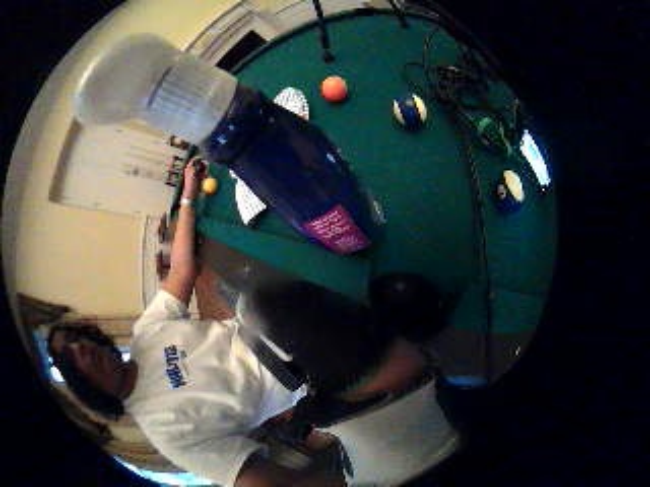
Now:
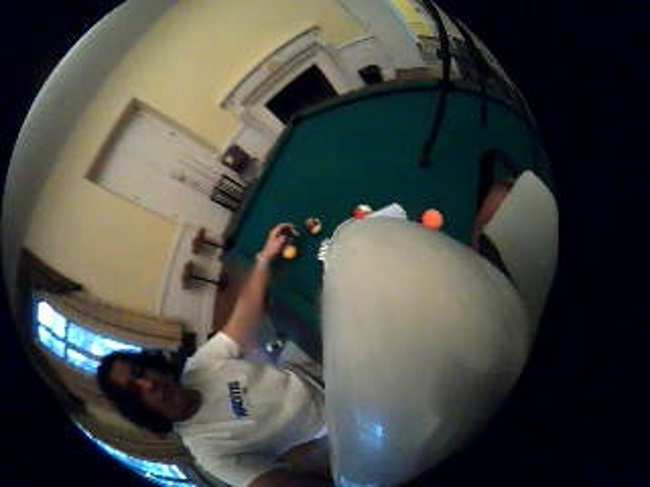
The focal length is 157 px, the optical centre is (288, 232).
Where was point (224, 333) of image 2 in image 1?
[164, 290]
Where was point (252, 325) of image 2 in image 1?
[188, 274]
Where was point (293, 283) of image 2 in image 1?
[218, 216]
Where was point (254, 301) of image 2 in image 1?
[184, 246]
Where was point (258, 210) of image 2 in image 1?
hidden
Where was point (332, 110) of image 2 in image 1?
[255, 60]
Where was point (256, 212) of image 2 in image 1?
hidden
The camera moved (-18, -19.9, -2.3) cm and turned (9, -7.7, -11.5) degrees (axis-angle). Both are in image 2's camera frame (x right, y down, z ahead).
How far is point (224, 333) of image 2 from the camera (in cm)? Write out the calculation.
In image 1: (164, 290)
Lens distortion: too large to triangulate
Estimated depth ≈ 49.6 cm
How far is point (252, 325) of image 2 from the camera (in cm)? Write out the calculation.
In image 1: (188, 274)
Lens distortion: too large to triangulate
Estimated depth ≈ 52.3 cm
